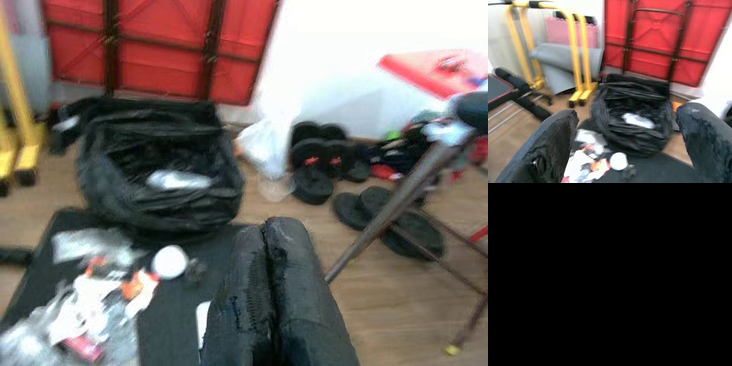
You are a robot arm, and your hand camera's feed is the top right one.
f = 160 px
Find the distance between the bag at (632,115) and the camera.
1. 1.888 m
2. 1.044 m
2
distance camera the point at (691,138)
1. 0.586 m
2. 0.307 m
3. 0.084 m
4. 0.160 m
3
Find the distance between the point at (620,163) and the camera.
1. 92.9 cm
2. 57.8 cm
1
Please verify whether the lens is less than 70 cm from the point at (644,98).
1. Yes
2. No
2
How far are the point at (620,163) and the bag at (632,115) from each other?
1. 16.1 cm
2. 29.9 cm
2
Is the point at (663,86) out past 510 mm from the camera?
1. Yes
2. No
1
